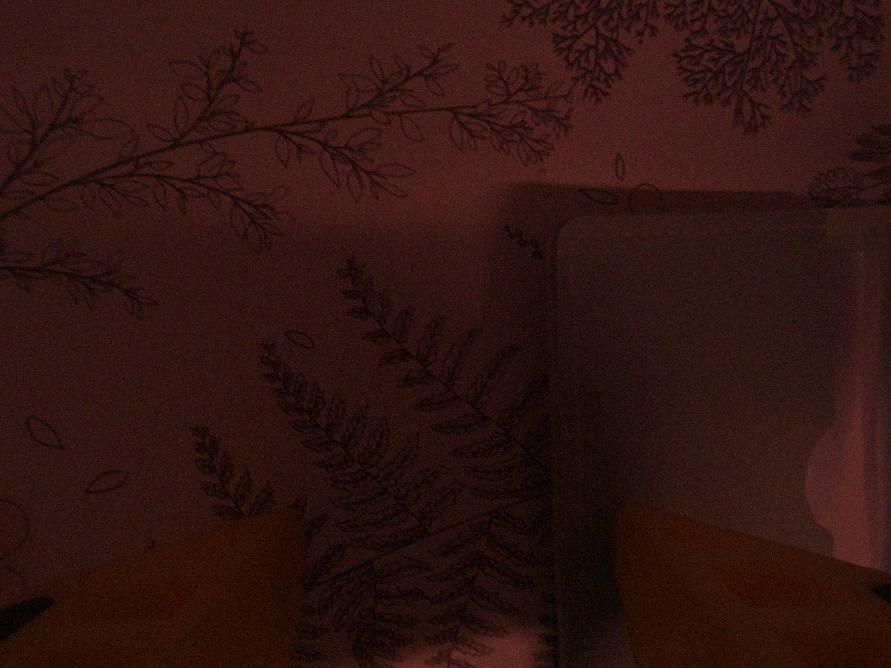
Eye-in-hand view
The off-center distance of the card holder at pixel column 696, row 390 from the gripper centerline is 4.3 cm right.
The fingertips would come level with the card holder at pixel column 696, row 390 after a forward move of 1.6 cm.
